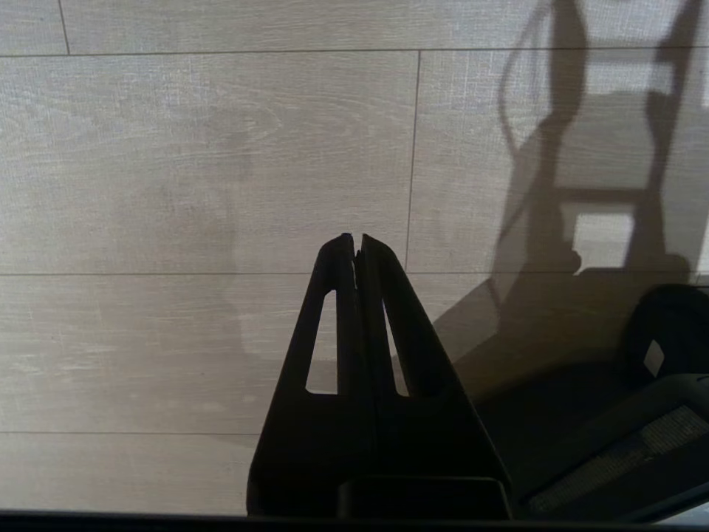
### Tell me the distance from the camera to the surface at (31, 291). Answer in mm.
Approximately 455 millimeters.

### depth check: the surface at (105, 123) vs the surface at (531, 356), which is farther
The surface at (531, 356).

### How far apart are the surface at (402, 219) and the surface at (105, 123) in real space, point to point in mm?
Approximately 277 millimeters.

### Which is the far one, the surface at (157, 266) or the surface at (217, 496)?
The surface at (217, 496).

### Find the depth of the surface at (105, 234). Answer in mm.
Approximately 437 millimeters.

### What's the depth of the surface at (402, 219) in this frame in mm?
Approximately 449 millimeters.

